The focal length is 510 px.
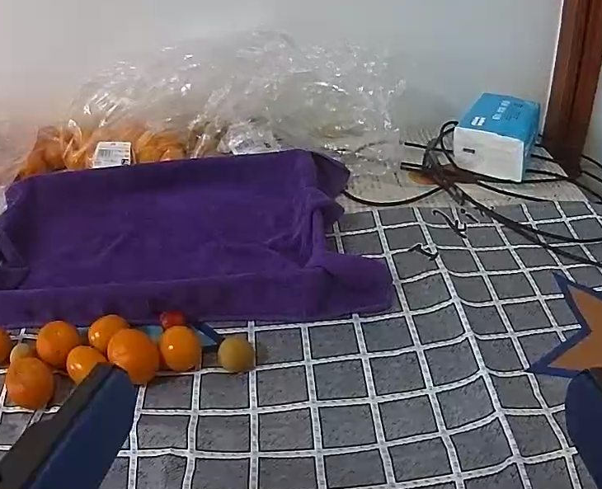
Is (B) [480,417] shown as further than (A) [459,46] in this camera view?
No

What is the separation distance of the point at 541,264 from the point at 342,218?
20.5cm

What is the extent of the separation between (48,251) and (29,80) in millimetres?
317

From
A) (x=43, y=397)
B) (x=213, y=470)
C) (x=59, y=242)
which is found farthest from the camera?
(x=59, y=242)

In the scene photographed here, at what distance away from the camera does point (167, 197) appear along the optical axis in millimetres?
552

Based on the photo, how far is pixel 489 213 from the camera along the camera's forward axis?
516mm

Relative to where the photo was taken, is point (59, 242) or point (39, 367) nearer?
point (39, 367)

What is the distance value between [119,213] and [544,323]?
0.440 metres

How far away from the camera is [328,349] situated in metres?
0.385

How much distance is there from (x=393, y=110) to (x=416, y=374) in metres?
0.366

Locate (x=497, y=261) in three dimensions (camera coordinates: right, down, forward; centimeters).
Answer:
(18.4, 1.7, 45.4)

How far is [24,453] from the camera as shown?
0.075 metres

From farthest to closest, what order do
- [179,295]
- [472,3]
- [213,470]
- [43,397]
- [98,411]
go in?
[472,3] → [179,295] → [43,397] → [213,470] → [98,411]

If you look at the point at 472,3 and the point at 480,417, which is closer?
the point at 480,417

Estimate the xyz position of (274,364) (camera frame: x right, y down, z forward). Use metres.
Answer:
(-0.021, 0.090, 0.378)

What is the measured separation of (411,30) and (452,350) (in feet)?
1.489

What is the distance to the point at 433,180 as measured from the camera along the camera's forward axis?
58.0 cm

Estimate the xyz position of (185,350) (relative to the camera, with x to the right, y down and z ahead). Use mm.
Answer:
(-87, 78, 366)

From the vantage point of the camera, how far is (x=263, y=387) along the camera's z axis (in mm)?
361

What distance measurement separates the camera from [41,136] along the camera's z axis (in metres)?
0.620

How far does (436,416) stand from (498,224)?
25.0 centimetres

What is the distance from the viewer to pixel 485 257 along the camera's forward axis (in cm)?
45.9

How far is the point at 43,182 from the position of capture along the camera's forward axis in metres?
0.537
